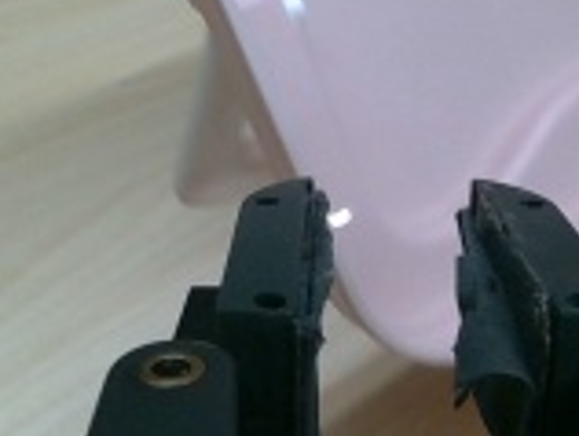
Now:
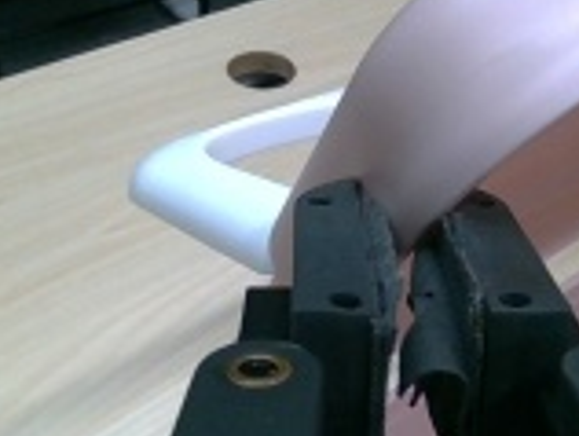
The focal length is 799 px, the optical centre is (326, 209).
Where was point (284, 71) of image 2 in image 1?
out of view
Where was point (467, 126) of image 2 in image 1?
moved
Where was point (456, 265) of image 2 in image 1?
on the gripper
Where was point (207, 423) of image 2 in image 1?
on the gripper
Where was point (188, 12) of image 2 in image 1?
out of view
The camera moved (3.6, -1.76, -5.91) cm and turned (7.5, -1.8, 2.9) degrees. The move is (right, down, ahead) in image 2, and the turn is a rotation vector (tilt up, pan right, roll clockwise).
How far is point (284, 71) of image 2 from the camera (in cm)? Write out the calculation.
In image 1: out of view, so can't triangulate
Depth ≈ 58.7 cm
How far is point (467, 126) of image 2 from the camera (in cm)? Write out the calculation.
In image 1: it moved, so can't triangulate
Depth ≈ 9.9 cm
